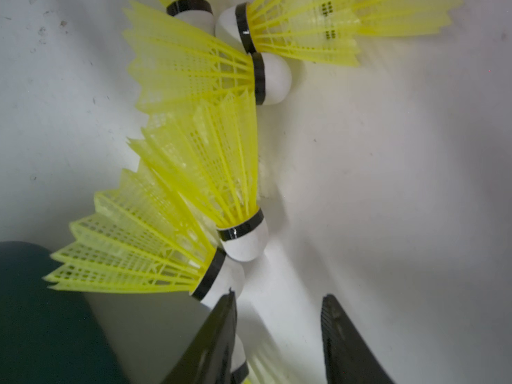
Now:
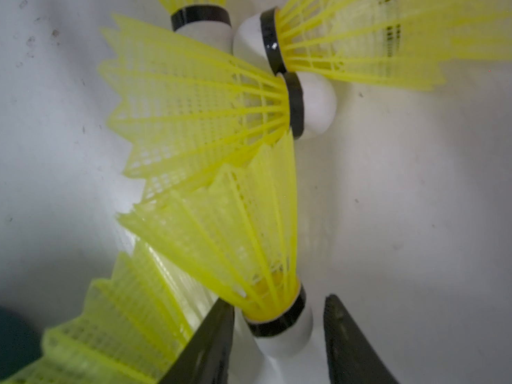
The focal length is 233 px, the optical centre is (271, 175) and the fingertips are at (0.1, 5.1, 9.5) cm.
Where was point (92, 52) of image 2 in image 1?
[98, 38]
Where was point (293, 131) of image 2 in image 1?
[256, 93]
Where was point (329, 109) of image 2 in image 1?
[285, 82]
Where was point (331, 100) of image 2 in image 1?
[287, 75]
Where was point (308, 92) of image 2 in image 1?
[268, 66]
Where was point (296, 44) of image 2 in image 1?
[263, 35]
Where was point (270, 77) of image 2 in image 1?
[241, 54]
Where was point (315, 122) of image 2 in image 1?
[274, 90]
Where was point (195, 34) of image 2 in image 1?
[186, 19]
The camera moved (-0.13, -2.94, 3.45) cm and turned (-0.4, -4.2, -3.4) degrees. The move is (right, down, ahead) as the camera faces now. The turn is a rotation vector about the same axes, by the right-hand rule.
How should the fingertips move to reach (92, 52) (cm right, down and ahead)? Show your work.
Match in image 1: (98, 38)
Lens distortion: small
Corrected for the turn = (98, 38) rotated by (0.4, 4.2, 3.4) degrees = (130, 33)
Parallax in x = 130 - 92 = 38 px
Pixels from centre = 130 - 271 = -141 px
Depth = (focal length · move right - pixels from centre · move ahead) / parallax = (233 · (-0.13) - (-141) · 3.45) / 38 = (-30.29 - (-486.45)) / 38 = 456.16 / 38 = 12.0 cm
Right of the camera ≈ -9.3 cm
Down from the camera ≈ -5.9 cm
From the fingertips = (right, down, depth) - fingertips = (-9.3, -5.9, 12.0) - (0.1, 5.1, 9.5) = (-9.4, -11.0, 2.5) cm
Would the fingertips close on that exact spot? no
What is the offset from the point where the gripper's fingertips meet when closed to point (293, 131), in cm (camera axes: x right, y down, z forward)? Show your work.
Match in image 1: (256, 93)
Lens distortion: small, but non-square pixels can throw off triangulation
Depth by eye ≈ 8.9 cm
Right of the camera = (x - centre x) · depth / focal length = (293 - 271) · 8.9 / 233 = 0.8 cm
Down from the camera = (y - centre y) · depth / focal length = (131 - 175) · 8.9 / 233 = -1.7 cm
From the fingertips = (right, down, depth) - fingertips = (0.8, -1.7, 8.9) - (0.1, 5.1, 9.5) = (0.7, -6.8, -0.6) cm
Would the fingertips close on that exact spot? no
